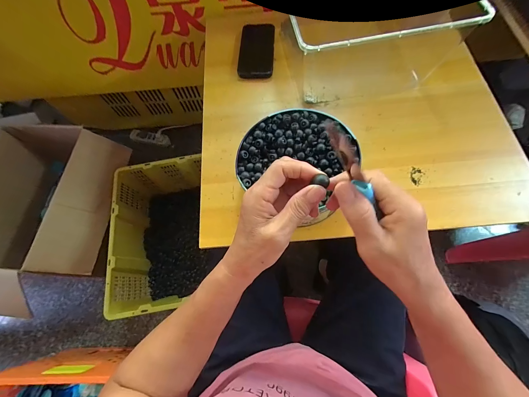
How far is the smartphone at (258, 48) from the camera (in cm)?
54.1
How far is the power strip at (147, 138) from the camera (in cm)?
110.5
